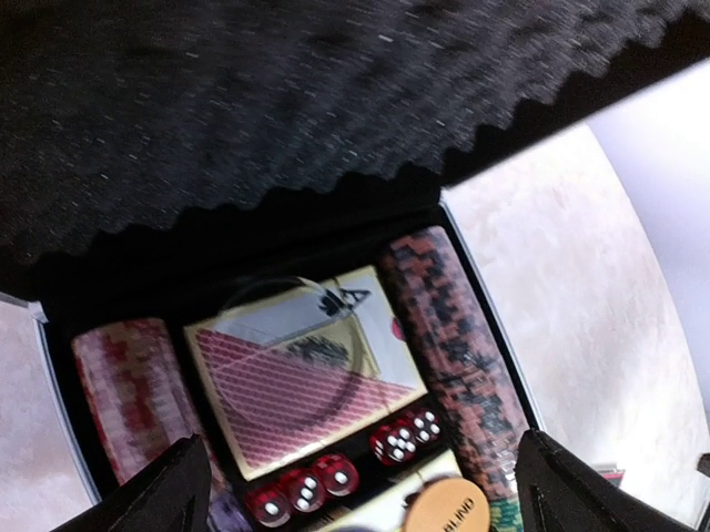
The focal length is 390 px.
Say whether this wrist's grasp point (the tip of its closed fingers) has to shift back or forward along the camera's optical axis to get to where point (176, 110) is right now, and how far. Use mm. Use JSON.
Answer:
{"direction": "back", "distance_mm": 27}

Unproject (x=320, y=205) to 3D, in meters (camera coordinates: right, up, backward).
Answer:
(-0.015, 0.026, -0.163)

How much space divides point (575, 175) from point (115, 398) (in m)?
0.417

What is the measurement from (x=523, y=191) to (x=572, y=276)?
0.083m

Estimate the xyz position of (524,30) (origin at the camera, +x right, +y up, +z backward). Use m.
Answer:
(0.040, 0.056, -0.075)

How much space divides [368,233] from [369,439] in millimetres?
94

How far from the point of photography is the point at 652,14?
0.070 meters

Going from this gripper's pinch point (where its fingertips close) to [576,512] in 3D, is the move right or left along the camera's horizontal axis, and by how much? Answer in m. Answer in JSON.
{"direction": "right", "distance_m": 0.044}

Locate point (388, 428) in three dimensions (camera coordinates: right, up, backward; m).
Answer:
(0.015, -0.074, -0.168)

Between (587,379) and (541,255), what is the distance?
10.6 cm

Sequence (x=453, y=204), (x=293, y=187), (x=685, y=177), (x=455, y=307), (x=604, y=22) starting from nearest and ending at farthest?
(x=604, y=22) < (x=293, y=187) < (x=455, y=307) < (x=453, y=204) < (x=685, y=177)

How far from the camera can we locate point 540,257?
28.2 cm

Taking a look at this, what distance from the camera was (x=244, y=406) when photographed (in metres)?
0.140

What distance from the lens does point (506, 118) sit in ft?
0.471

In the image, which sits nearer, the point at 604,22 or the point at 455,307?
the point at 604,22

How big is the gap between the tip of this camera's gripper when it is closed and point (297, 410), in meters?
0.058

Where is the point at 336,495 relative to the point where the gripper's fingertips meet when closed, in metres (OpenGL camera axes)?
(-0.010, -0.046, -0.052)

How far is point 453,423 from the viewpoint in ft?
0.566

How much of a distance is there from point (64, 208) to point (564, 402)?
299 mm

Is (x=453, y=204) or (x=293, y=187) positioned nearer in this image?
(x=293, y=187)

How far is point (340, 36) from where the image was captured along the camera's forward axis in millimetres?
62

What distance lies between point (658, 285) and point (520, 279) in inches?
10.61

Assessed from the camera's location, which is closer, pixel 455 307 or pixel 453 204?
pixel 455 307

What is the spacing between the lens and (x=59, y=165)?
63 millimetres

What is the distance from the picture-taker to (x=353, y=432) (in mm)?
163

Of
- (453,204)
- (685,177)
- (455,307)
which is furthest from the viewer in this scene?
(685,177)

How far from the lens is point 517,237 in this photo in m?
0.277
